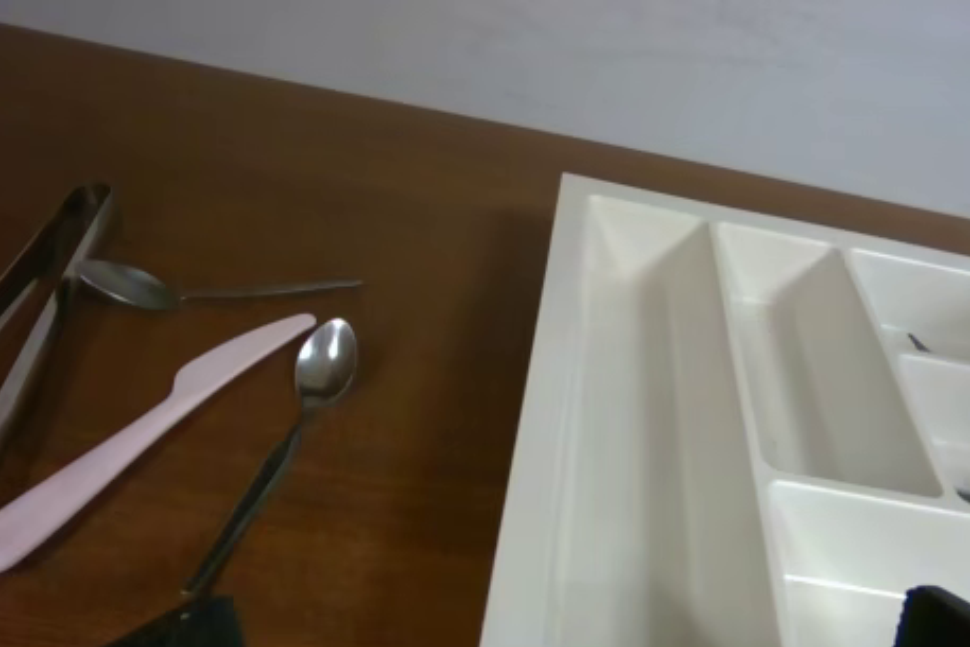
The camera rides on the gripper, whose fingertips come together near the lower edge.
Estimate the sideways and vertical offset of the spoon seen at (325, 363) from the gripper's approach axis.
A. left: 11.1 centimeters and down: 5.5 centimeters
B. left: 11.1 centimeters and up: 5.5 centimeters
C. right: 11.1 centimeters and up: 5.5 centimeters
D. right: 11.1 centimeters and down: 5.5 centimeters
A
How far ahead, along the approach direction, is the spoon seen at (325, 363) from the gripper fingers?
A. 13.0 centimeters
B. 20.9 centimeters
B
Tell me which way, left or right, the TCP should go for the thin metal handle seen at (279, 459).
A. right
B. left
B
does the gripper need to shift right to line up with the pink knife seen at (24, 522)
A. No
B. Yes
A
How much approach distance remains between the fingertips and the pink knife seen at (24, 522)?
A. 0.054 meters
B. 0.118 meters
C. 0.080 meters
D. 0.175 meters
B
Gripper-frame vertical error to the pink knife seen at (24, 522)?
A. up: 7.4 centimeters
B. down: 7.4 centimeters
B
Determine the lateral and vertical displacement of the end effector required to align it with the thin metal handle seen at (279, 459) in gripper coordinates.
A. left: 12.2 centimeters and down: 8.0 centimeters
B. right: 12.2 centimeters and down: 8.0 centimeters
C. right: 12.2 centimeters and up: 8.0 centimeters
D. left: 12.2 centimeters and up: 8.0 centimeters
A
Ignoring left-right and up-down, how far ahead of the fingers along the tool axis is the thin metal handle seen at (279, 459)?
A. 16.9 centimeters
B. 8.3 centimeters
A
